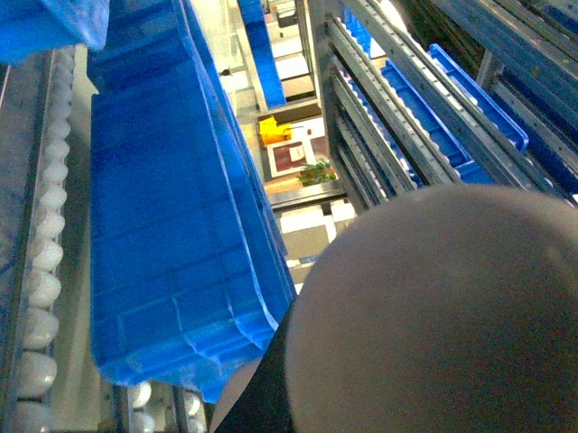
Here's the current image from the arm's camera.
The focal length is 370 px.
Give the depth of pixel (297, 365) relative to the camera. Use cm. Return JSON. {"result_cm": 7.5}
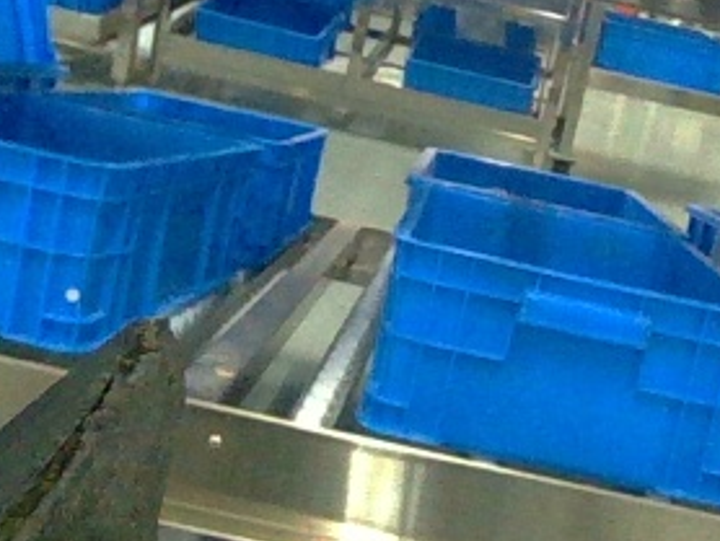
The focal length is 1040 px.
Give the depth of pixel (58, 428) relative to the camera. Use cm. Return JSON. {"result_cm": 8.6}
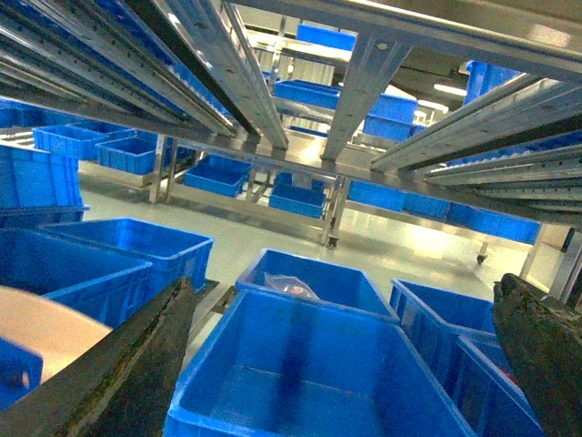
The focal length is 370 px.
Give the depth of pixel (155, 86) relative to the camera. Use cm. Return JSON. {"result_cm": 58.2}
